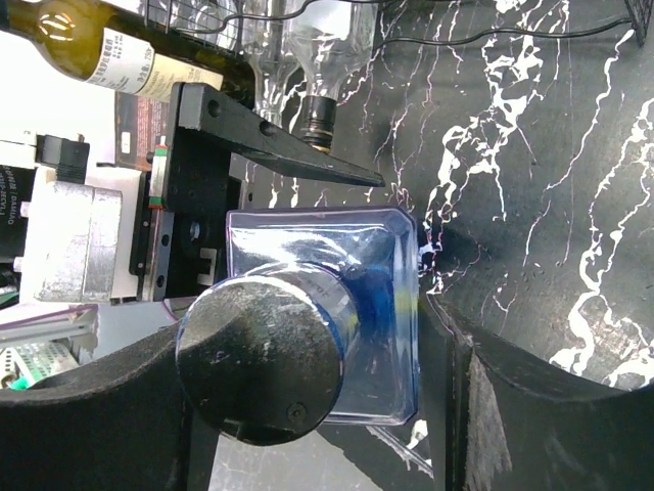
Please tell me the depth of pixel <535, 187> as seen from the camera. 0.330 meters
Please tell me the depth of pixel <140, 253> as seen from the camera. 0.216 meters
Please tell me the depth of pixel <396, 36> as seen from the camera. 0.406 meters
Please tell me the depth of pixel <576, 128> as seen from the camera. 0.310 meters
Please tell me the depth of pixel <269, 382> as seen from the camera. 0.088 meters
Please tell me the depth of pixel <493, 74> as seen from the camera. 0.349 meters
